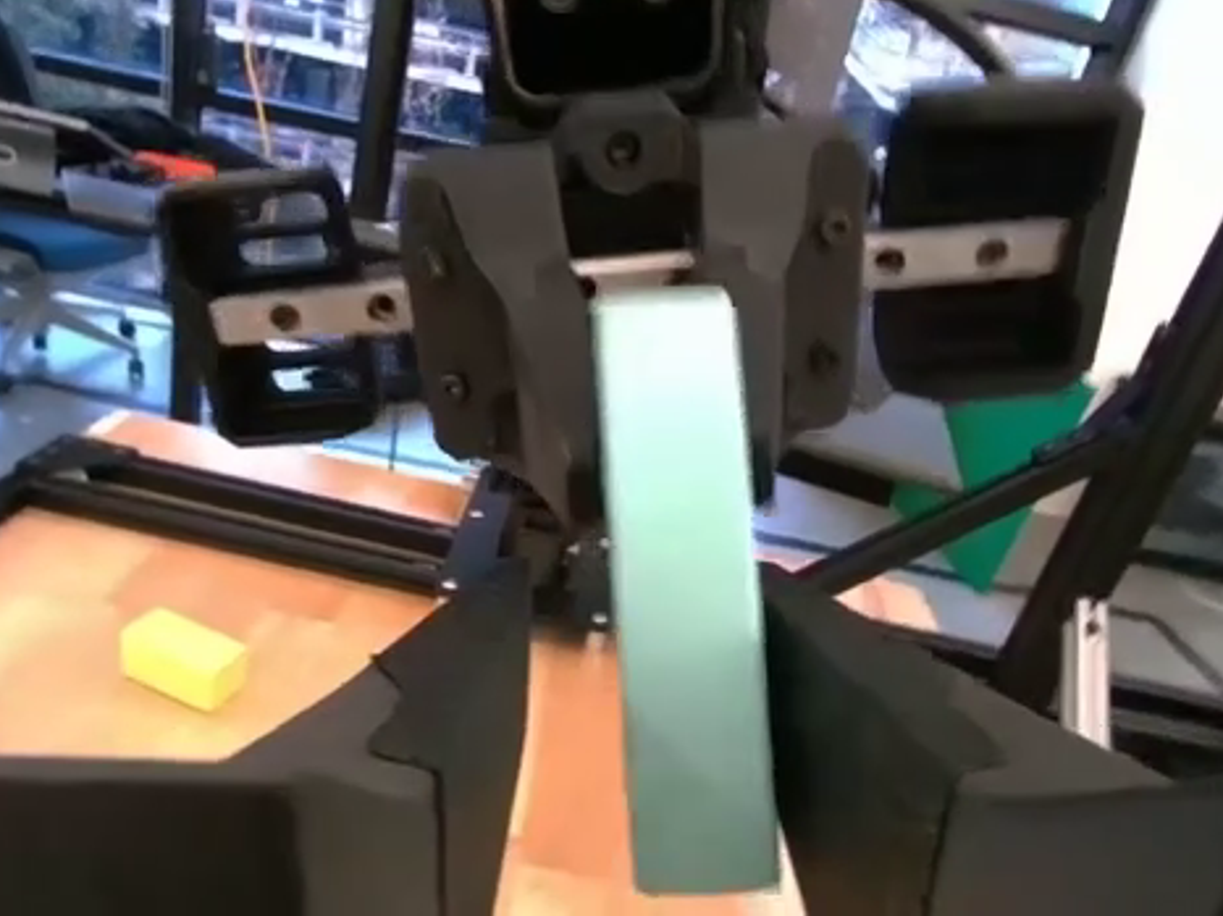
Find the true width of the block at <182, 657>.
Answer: 3.9 centimeters
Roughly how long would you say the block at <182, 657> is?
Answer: 7.3 centimeters
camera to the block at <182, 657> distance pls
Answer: 46.5 centimeters
